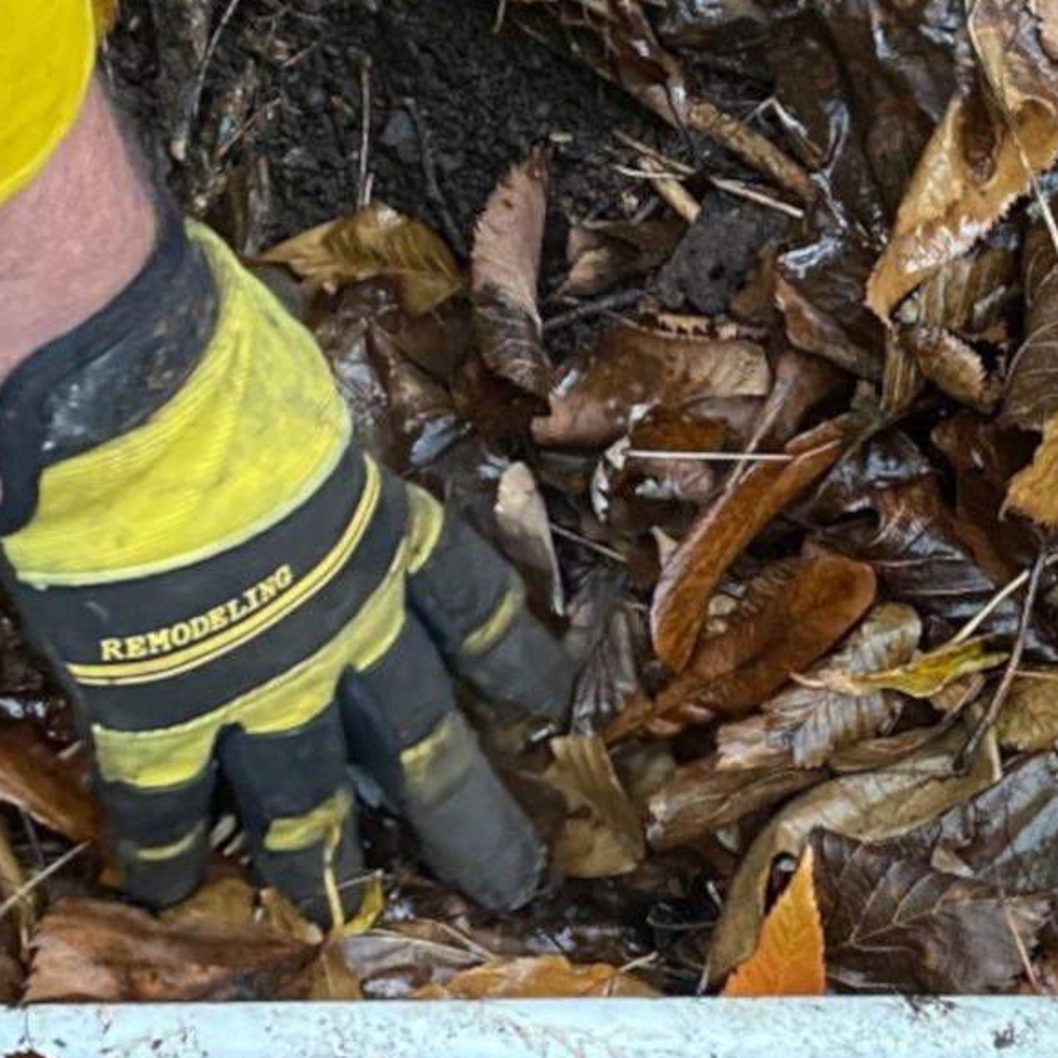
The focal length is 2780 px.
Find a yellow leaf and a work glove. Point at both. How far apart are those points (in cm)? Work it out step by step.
Yellow leaf: at (996, 103), depth ≈ 71.7 cm
Work glove: at (257, 601), depth ≈ 68.2 cm
Offset in the image plane ≈ 22.3 cm
Depth offset = 71.7 − 68.2 = 3.5 cm
Total distance = √(offset in the image plane² + depth offset²) = √(22.3² + 3.5²) = 22.6 cm
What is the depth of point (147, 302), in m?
0.633
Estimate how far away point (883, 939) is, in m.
0.702
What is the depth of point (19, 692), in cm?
74.7
